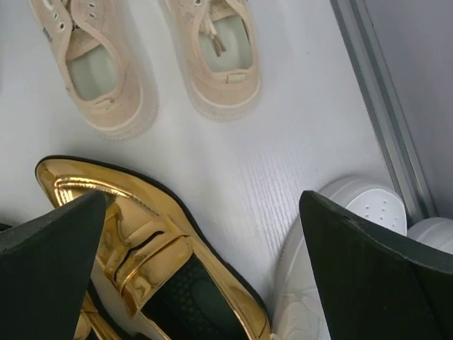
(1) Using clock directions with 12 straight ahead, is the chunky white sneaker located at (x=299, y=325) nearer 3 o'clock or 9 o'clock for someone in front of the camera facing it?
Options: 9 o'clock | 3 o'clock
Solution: 9 o'clock
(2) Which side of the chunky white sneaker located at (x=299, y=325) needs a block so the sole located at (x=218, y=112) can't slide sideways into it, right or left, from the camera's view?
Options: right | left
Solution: left
